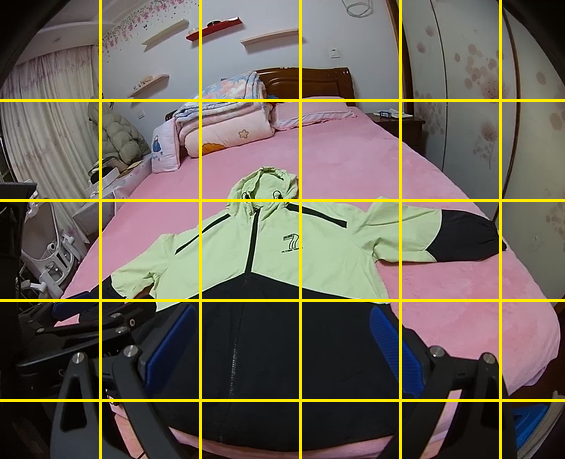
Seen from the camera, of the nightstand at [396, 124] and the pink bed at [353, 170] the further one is the nightstand.
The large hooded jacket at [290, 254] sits 1.6 feet from the camera.
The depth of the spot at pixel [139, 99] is 5.0 feet.
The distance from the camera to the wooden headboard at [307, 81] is 4.7 feet.
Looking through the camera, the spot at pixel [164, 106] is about 5.3 feet away.
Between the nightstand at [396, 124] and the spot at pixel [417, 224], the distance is 4.5 feet.
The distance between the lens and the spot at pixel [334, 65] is 4.5 feet.
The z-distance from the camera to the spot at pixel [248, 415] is 0.8 feet.
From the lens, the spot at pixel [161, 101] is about 5.2 feet away.
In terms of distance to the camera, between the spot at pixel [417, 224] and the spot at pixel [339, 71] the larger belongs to the spot at pixel [339, 71].
